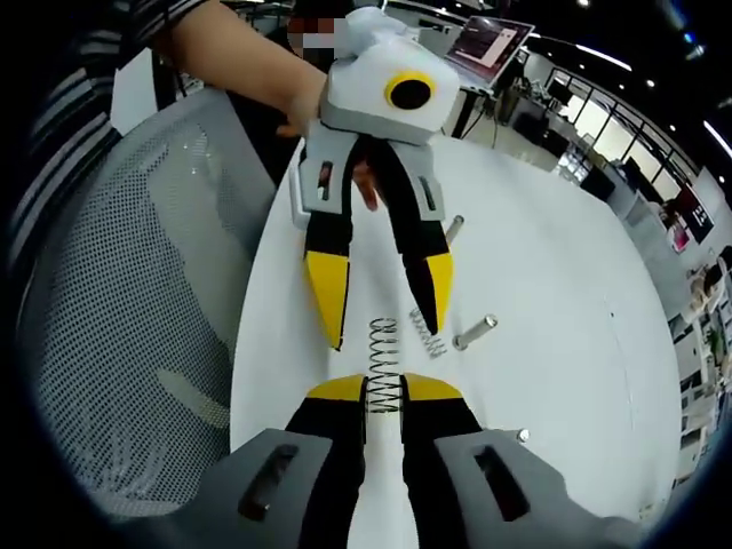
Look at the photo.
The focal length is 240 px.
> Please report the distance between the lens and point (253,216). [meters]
0.264
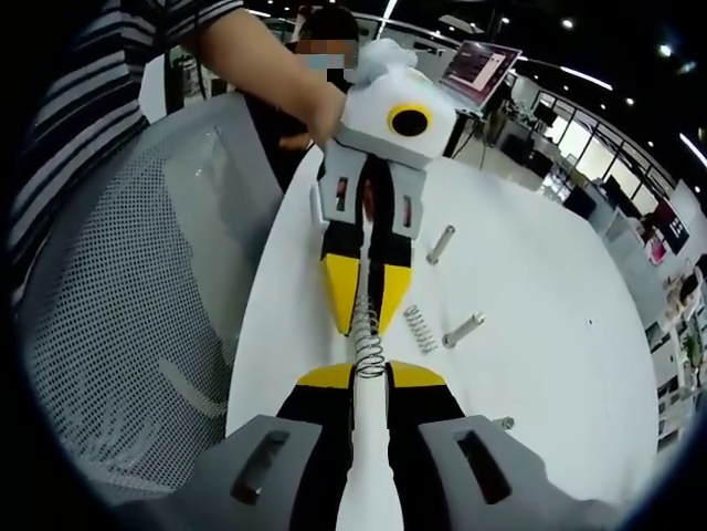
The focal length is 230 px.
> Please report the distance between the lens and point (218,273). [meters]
0.206
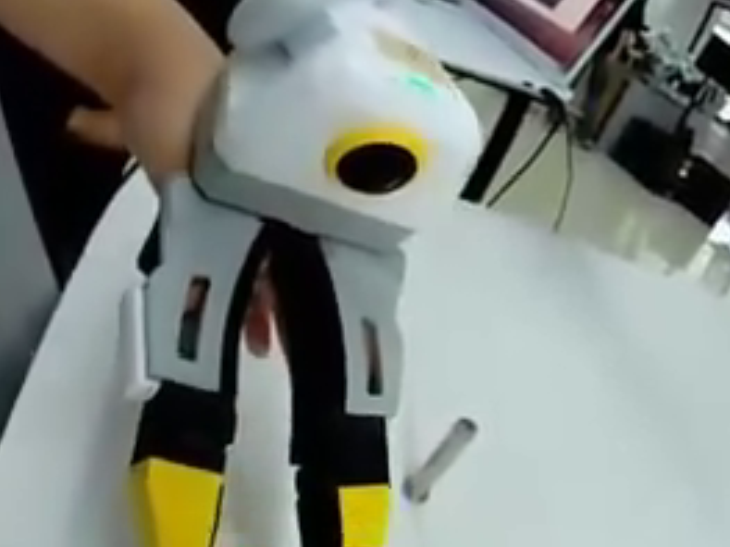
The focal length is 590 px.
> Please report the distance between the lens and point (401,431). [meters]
0.334
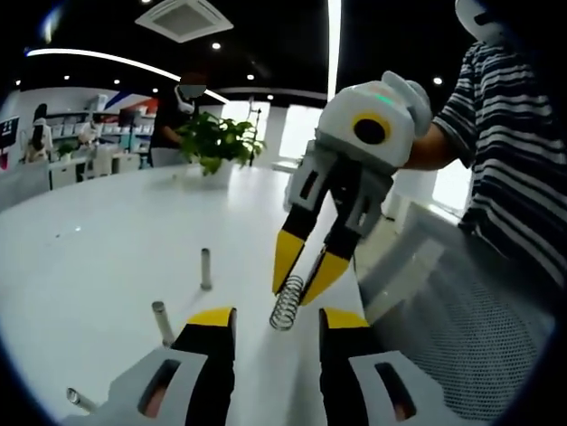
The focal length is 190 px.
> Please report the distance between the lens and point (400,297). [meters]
0.236
